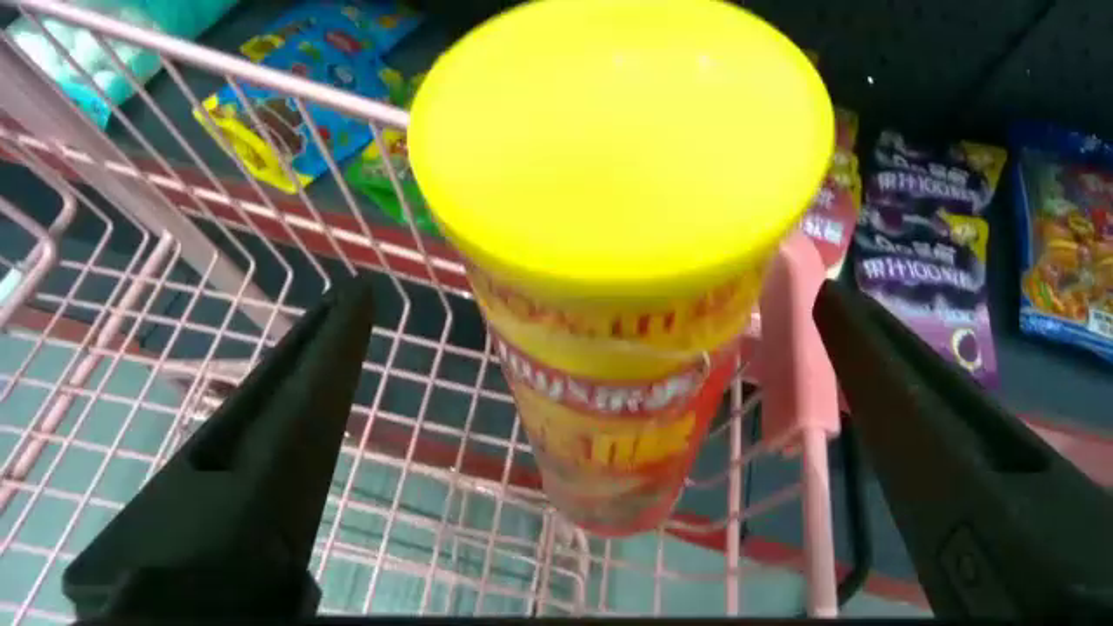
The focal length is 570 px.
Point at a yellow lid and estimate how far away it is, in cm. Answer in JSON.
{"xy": [623, 119], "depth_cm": 9.2}
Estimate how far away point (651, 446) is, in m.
0.14
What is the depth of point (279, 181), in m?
0.45
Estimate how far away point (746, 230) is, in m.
0.08
